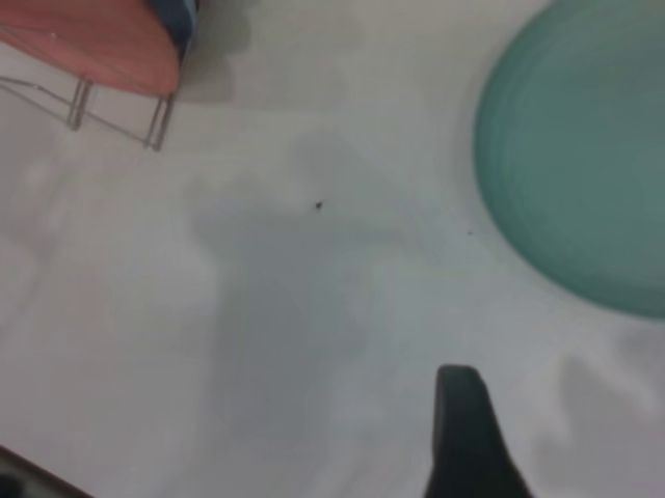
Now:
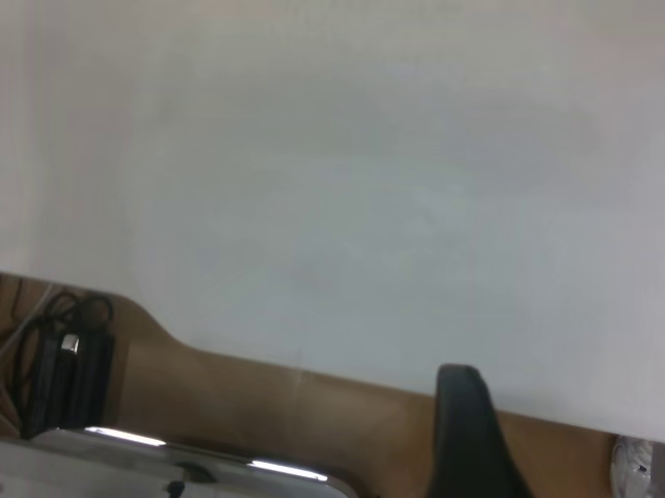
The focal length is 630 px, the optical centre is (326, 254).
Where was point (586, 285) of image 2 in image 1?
out of view
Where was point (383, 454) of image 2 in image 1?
out of view
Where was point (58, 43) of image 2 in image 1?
[247, 304]
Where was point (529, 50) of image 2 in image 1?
out of view
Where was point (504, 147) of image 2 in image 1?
out of view
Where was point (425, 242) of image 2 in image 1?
out of view
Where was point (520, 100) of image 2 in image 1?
out of view
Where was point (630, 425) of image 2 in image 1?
out of view
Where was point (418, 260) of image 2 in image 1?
out of view
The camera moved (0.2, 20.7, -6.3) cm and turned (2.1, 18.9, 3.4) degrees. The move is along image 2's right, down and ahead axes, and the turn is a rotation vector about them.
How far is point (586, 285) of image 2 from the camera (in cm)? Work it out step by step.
In image 1: out of view, so can't triangulate
Estimated depth ≈ 39.2 cm
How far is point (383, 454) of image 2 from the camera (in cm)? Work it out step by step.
In image 1: out of view, so can't triangulate
Estimated depth ≈ 121.4 cm
